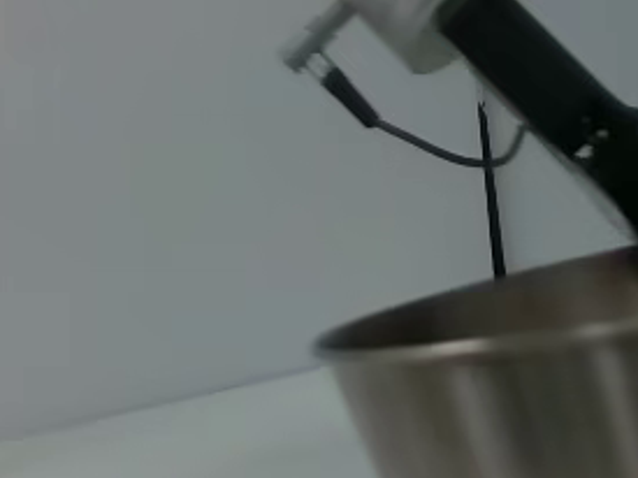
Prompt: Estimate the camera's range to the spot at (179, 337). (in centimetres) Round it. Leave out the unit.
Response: 95

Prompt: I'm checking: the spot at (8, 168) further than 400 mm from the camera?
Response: yes

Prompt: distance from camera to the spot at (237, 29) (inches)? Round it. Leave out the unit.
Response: 38

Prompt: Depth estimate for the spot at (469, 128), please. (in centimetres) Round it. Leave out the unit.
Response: 103

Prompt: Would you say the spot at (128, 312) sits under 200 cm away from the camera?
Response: yes

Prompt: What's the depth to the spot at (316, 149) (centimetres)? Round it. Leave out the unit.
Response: 99

